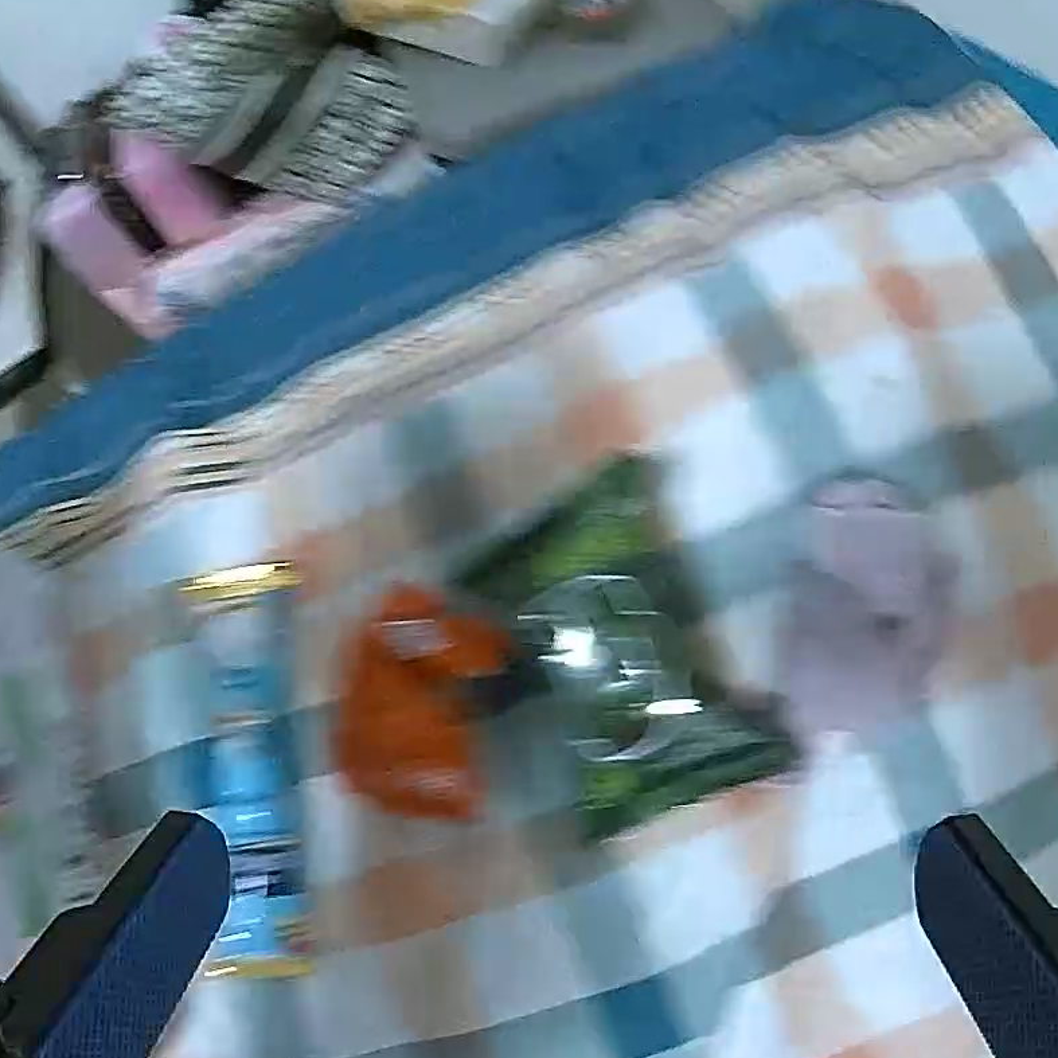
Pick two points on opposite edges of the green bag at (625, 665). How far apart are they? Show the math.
Real span: about 11.7 cm
Edges: (549, 511), (693, 800)
Span in pixels = sqrt((693 - 549)^2 + (800 - 511)^2) = 323 px
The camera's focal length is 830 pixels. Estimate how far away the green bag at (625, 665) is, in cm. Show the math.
Distance = focal length * real span / span in pixels = 830 * 11.7 / 323 = 30.1 cm
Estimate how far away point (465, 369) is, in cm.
37.3
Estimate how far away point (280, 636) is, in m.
0.35
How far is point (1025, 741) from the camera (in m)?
0.30
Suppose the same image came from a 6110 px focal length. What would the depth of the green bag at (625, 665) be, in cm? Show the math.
Distance = focal length * real span / span in pixels = 6110 * 11.7 / 323 = 221.3 cm
